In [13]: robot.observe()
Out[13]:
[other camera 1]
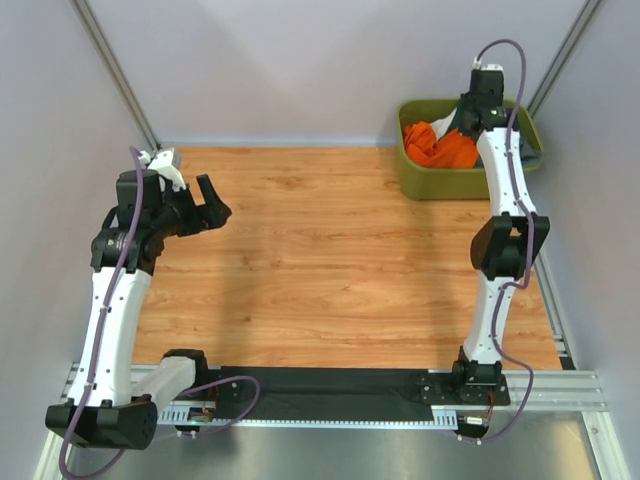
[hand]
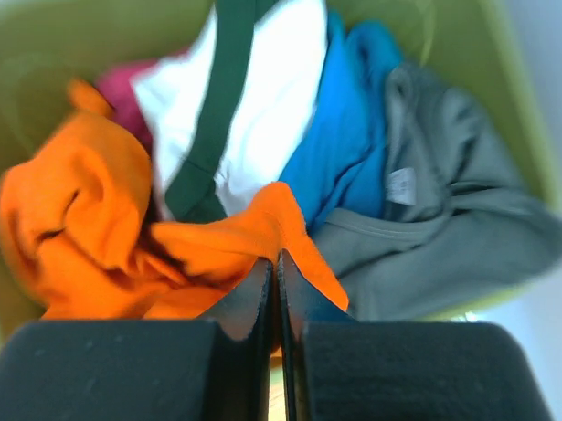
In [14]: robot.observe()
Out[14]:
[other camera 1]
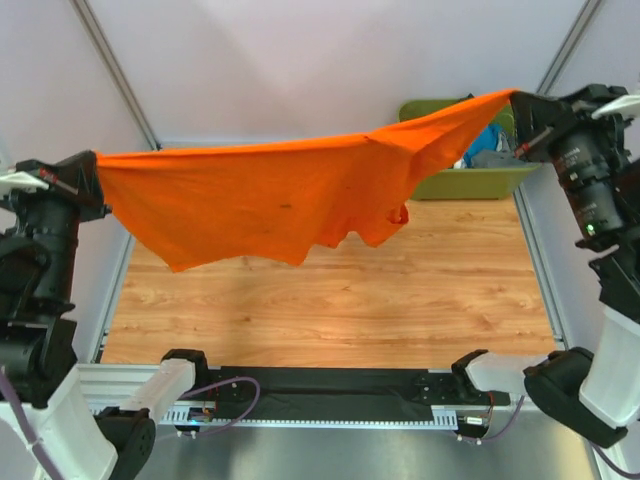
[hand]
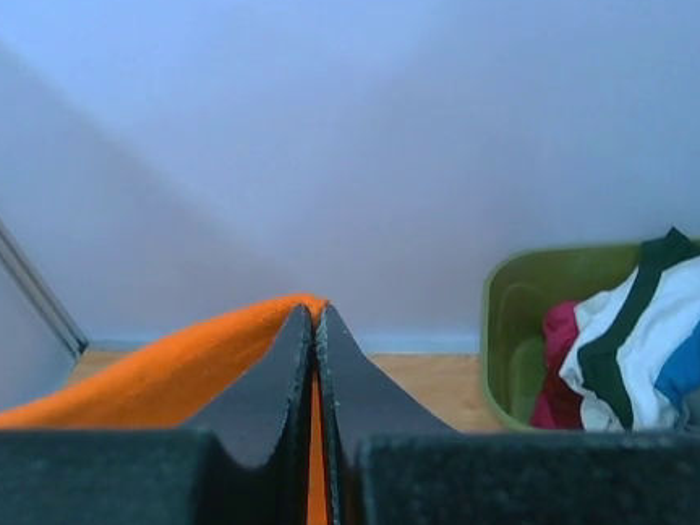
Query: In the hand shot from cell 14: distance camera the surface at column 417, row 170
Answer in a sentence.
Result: The photo places the surface at column 417, row 170 at a depth of 0.765 metres.
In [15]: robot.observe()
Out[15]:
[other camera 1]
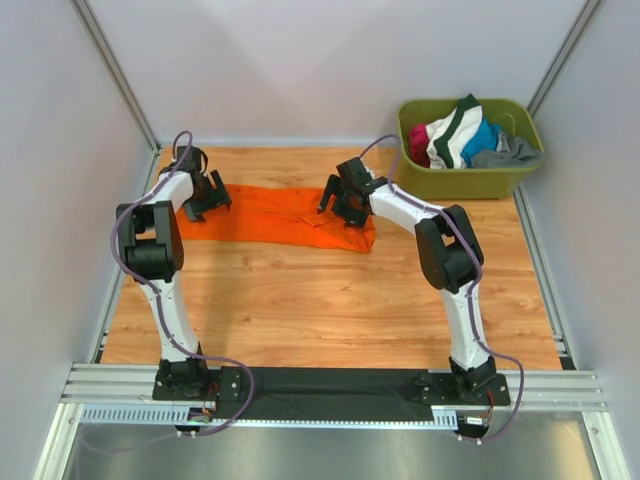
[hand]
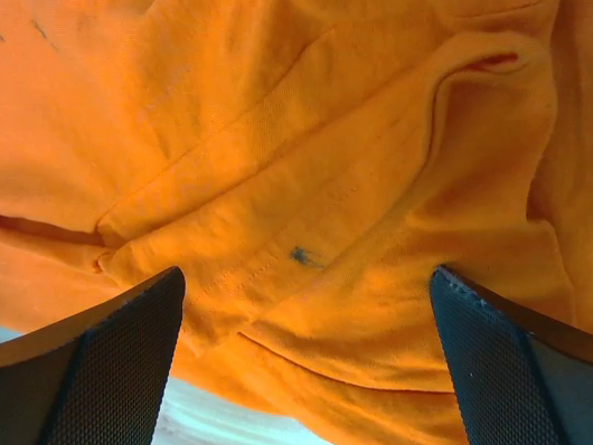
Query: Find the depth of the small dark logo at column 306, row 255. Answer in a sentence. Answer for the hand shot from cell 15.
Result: The camera sees the small dark logo at column 306, row 255 at a depth of 0.152 metres.
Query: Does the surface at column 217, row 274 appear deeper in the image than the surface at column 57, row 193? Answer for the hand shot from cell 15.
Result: nope
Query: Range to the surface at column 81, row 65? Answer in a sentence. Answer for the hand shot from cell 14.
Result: The surface at column 81, row 65 appears at a camera distance of 0.757 metres.
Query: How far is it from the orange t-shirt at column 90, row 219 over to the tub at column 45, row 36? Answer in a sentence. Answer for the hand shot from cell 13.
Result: Taking depth into account, the orange t-shirt at column 90, row 219 and the tub at column 45, row 36 are 0.144 metres apart.
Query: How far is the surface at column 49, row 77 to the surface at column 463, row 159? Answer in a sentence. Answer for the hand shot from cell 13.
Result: As the crow flies, the surface at column 49, row 77 to the surface at column 463, row 159 is 0.331 metres.
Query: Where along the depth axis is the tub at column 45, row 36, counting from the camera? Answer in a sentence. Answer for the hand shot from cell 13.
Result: The camera depth at the tub at column 45, row 36 is 0.242 metres.
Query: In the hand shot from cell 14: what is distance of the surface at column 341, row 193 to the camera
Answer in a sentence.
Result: The distance between the camera and the surface at column 341, row 193 comes out to 0.813 metres.
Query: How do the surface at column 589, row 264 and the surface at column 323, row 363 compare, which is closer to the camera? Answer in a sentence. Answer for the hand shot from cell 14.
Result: Looking at the surface at column 589, row 264 and the surface at column 323, row 363, the camera sits closer to the surface at column 323, row 363.
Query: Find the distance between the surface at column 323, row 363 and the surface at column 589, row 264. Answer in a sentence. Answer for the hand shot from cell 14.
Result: Taking depth into account, the surface at column 323, row 363 and the surface at column 589, row 264 are 0.758 metres apart.
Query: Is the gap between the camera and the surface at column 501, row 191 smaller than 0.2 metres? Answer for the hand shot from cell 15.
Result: yep
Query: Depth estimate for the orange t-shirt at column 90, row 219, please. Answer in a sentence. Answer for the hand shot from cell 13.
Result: The estimated depth of the orange t-shirt at column 90, row 219 from the camera is 0.199 metres.
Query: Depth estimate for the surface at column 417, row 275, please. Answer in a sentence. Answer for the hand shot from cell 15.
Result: The estimated depth of the surface at column 417, row 275 from the camera is 0.142 metres.
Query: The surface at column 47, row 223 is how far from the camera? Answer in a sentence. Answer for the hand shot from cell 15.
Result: Seen from the camera, the surface at column 47, row 223 lies at a depth of 0.229 metres.
